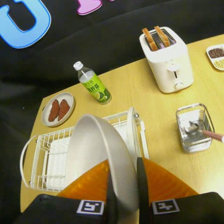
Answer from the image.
Q: Give the depth of the small metal basket at pixel x=193, y=129 relative to the camera. Use cm. Round it.
A: 36 centimetres
Q: So how far away from us is the green-labelled bottle at pixel x=93, y=84 in this picture in cm? Round it.
A: 53 centimetres
Q: Camera-to-white toaster at pixel x=168, y=61 range in cm? Round it.
A: 38 centimetres
Q: Depth to point x=121, y=16, please. Use cm. Round it.
A: 57 centimetres
Q: Compute the depth of point x=189, y=159 in camera coordinates. Use cm. Round it.
A: 35 centimetres
Q: Quick one: depth of point x=177, y=196 in cm? Round it.
A: 8 centimetres
Q: What's the distance to point x=114, y=5 from the camera position in cm? Round it.
A: 52 centimetres
Q: What is the depth value of point x=29, y=162 in cm? Round it.
A: 59 centimetres
